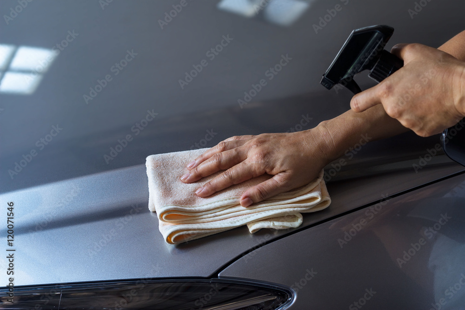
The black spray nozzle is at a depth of 62 cm.
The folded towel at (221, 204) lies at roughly 60 cm from the camera.
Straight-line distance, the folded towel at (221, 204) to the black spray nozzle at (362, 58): 23 cm.
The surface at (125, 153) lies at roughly 65 cm from the camera.
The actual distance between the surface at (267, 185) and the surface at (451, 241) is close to 21 cm.
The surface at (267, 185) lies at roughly 61 cm from the camera.
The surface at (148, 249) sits 57 cm from the camera.
